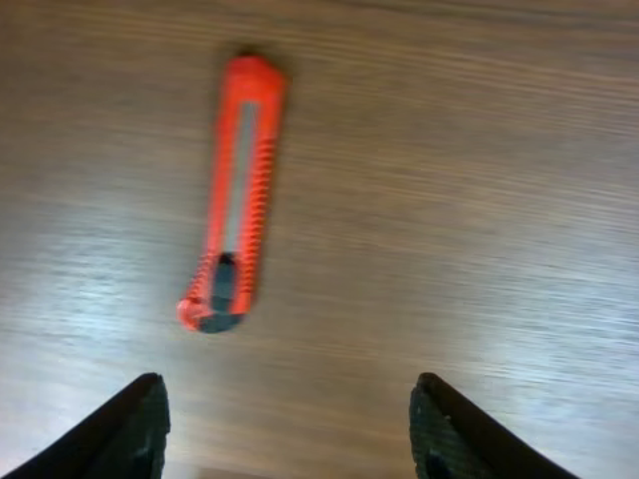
Tell me how far into the scene the spot at pixel (601, 353) sits, measured from the camera.
A) 36.2 in B) 9.6 in C) 18.7 in D) 5.0 in
=> B
How far would I have to move to get from the spot at pixel (507, 341) to the spot at pixel (601, 353) in a straight line?
A) 2.0 in B) 1.2 in C) 0.7 in
=> A
Could you check if the spot at pixel (623, 353) is closer to the camera than 4.7 in?
A) No B) Yes
=> A
